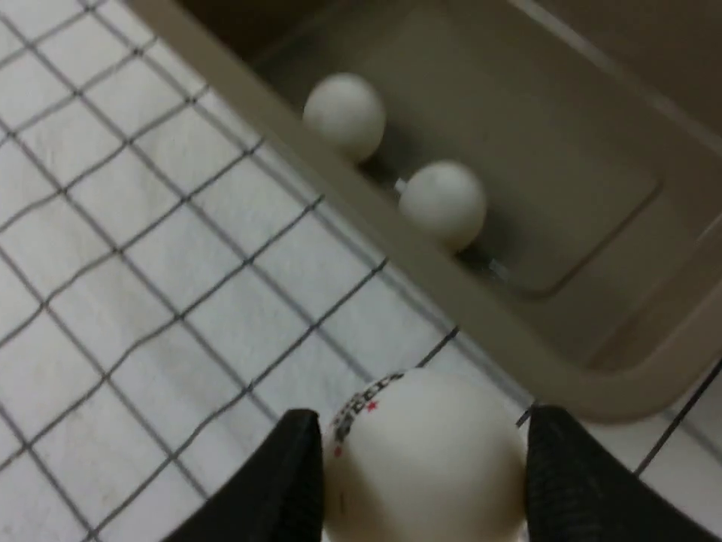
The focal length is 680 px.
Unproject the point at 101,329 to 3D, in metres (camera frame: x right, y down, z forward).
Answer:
(-0.114, 0.026, 0.310)

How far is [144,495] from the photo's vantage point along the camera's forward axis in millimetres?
275

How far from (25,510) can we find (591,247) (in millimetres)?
264

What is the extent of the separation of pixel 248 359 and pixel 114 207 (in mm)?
106

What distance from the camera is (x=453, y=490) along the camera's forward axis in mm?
104

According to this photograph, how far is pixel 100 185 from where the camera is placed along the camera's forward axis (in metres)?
0.344

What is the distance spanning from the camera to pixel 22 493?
0.916 ft

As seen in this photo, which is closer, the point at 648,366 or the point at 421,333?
the point at 648,366

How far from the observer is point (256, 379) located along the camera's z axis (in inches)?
11.56

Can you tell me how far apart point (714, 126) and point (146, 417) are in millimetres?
302

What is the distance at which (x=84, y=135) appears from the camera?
0.358 m

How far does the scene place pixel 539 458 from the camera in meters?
0.102

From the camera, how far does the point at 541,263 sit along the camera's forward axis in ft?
1.016

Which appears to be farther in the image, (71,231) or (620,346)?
(71,231)

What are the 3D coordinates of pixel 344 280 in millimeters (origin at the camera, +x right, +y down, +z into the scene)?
(-8, 4, 312)

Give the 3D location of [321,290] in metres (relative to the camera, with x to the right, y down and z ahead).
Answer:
(-0.018, 0.009, 0.311)

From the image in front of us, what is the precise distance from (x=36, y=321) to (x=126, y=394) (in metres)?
0.057

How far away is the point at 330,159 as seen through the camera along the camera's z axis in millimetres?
236

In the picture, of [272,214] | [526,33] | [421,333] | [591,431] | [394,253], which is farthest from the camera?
[526,33]

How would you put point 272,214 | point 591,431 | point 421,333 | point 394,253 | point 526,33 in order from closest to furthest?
point 394,253, point 591,431, point 421,333, point 272,214, point 526,33

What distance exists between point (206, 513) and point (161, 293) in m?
0.243

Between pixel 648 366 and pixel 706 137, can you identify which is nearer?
pixel 648 366

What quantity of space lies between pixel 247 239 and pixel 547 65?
0.181 meters
